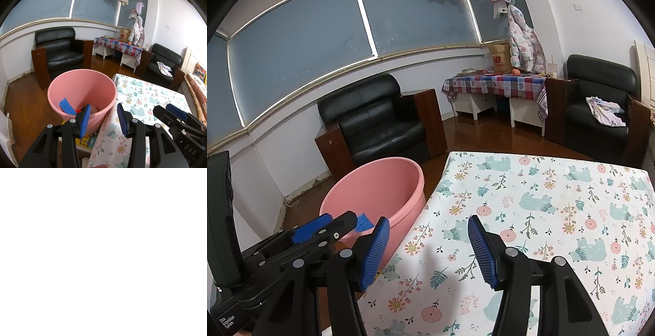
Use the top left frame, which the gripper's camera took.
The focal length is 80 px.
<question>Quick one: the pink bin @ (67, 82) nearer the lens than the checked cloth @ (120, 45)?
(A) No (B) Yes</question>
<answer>(B) Yes</answer>
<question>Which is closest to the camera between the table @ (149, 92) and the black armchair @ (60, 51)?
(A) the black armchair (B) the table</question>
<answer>(B) the table</answer>
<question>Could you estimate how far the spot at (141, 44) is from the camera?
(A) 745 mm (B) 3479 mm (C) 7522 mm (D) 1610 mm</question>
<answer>(D) 1610 mm</answer>
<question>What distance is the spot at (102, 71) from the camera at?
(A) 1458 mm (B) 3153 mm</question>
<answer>(A) 1458 mm</answer>
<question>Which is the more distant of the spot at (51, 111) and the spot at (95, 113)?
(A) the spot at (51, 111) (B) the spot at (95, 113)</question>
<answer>(A) the spot at (51, 111)</answer>
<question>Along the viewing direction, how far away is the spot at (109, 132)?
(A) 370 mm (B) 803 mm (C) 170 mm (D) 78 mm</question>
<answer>(C) 170 mm</answer>
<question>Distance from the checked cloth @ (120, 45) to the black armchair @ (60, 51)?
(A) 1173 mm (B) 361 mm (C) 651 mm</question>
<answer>(A) 1173 mm</answer>
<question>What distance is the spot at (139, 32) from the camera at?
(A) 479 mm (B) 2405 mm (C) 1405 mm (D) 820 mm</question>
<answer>(C) 1405 mm</answer>
